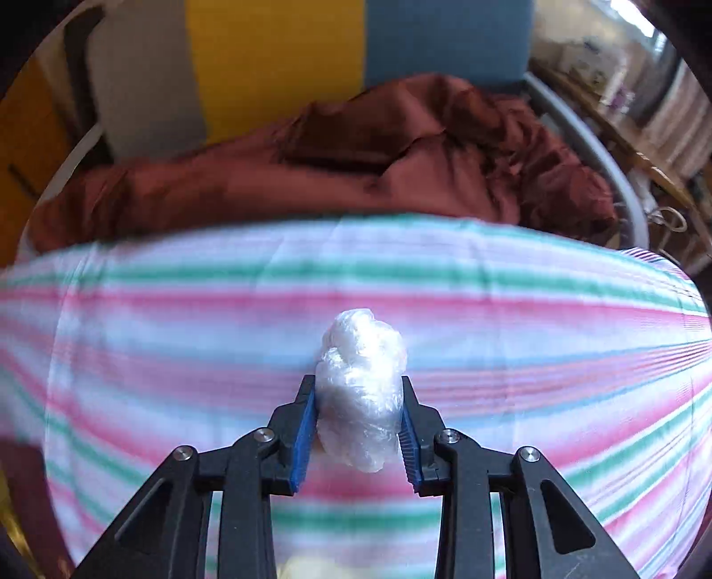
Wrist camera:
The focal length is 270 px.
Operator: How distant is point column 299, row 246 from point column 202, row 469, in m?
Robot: About 0.131 meters
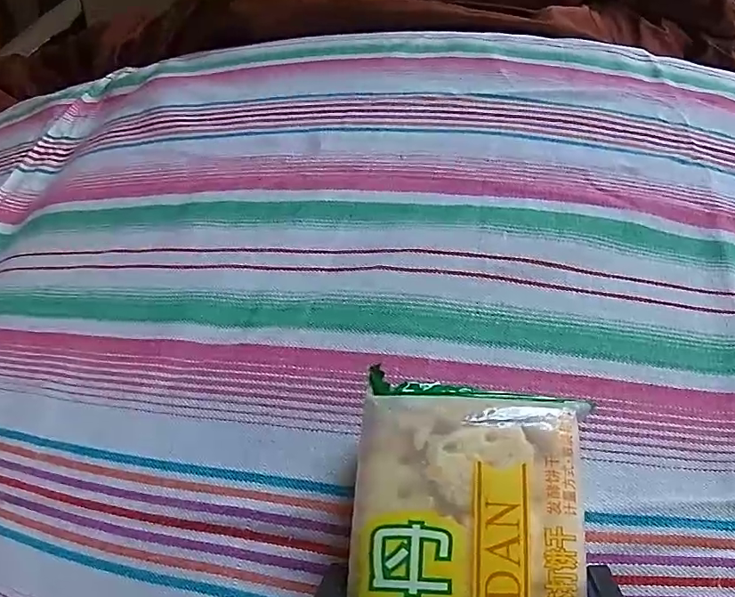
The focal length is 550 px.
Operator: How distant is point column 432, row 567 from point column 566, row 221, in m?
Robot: About 0.126 meters
